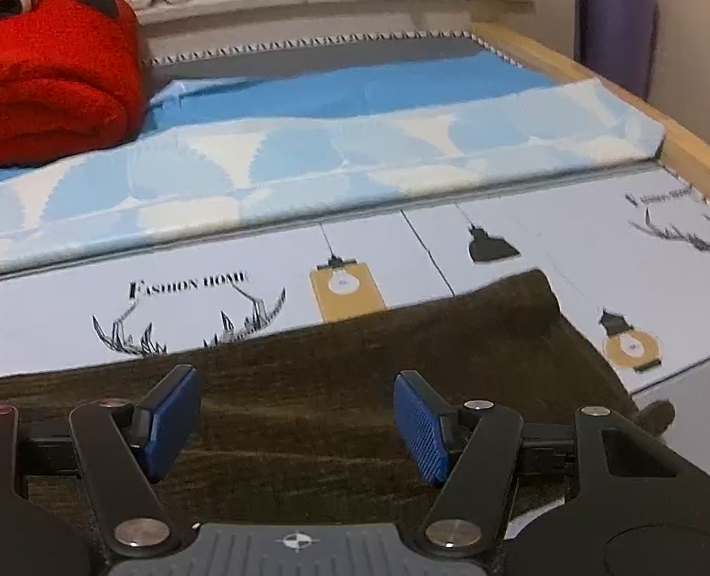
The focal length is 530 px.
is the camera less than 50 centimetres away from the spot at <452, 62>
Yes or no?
No.
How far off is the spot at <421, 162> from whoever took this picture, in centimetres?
69.8 centimetres.
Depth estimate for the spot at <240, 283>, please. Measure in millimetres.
519 millimetres.
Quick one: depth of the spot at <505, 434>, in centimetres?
8.7 centimetres.
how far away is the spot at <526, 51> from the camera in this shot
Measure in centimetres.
103.3 centimetres.
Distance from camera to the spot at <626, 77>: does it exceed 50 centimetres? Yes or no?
Yes.
